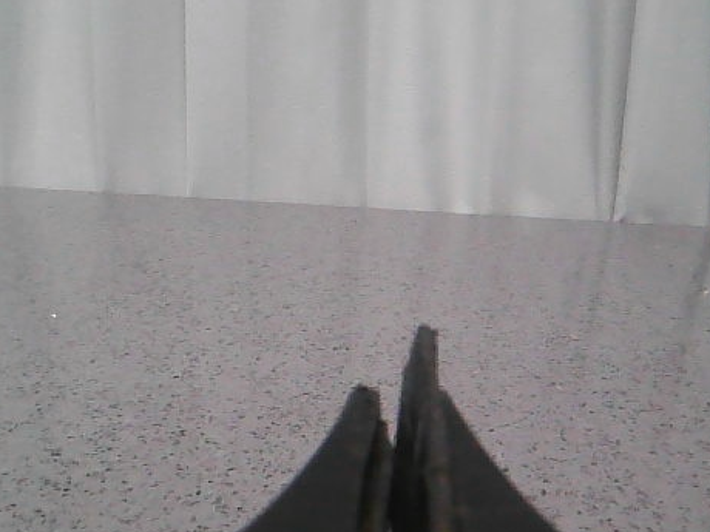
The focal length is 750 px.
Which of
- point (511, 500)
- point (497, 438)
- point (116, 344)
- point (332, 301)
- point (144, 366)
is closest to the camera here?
point (511, 500)

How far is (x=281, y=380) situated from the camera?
38.9cm

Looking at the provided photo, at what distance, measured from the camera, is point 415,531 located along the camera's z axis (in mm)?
92

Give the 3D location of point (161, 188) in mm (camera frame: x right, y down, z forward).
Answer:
(-195, -78, 785)

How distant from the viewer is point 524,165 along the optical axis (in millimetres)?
757

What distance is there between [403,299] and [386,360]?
99 mm

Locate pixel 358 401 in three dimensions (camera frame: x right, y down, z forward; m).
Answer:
(0.001, 0.022, 0.120)

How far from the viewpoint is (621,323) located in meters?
0.482

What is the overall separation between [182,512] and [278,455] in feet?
0.164

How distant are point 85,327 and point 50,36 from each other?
1.347 feet

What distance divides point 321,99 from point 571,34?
0.248 metres

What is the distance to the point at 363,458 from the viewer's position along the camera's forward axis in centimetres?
9.6

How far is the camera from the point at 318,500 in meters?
0.084

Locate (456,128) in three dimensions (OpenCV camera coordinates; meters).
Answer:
(0.101, -0.137, 0.749)

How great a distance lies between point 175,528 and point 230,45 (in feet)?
1.815

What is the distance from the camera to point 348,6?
0.719 metres

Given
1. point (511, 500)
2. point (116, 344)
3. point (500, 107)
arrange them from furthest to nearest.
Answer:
1. point (500, 107)
2. point (116, 344)
3. point (511, 500)

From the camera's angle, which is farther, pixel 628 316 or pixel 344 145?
pixel 344 145

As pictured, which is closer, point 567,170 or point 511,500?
point 511,500

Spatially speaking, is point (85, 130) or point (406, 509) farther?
point (85, 130)

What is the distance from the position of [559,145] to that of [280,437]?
51.5 cm

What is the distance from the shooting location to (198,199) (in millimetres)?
775

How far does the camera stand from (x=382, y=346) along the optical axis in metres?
0.436
